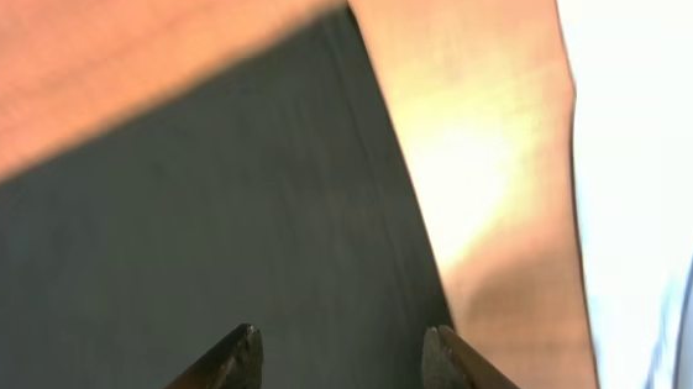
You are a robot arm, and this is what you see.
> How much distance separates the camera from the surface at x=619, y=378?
164mm
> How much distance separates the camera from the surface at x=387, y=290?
201mm
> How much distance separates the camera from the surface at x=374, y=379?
198mm
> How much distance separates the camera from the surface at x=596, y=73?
180mm
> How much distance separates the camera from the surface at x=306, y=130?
224mm
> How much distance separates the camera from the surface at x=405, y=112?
209mm
